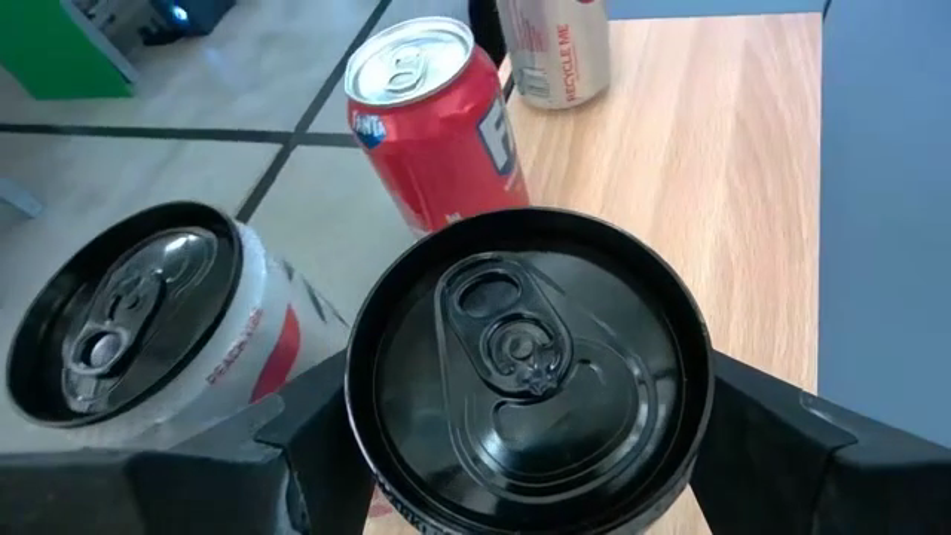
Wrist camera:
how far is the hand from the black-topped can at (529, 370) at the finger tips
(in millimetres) Close to 29 mm.
